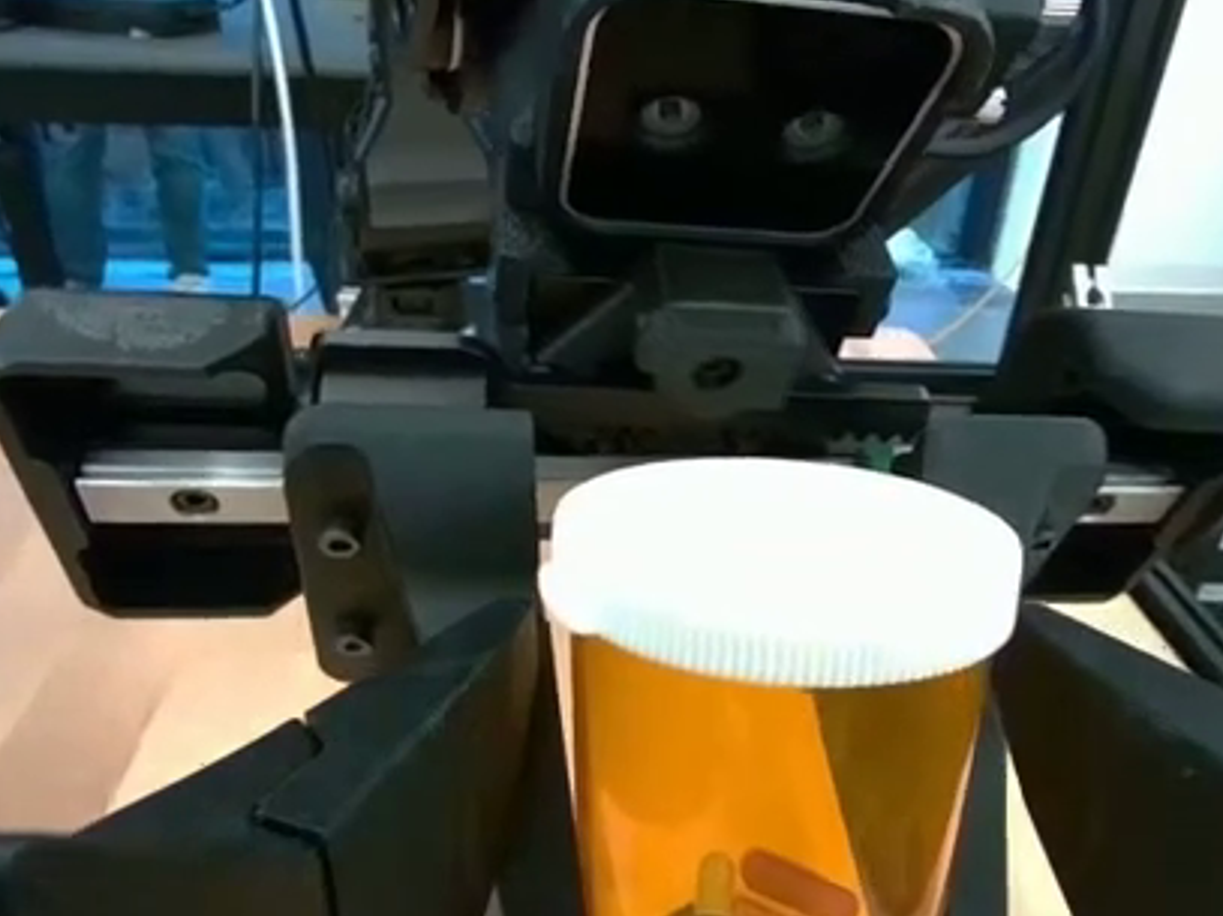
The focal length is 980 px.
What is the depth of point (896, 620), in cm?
8.0
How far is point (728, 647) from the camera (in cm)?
8.0
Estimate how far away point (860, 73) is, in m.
0.11
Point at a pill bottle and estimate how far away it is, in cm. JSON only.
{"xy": [779, 596], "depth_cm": 8.2}
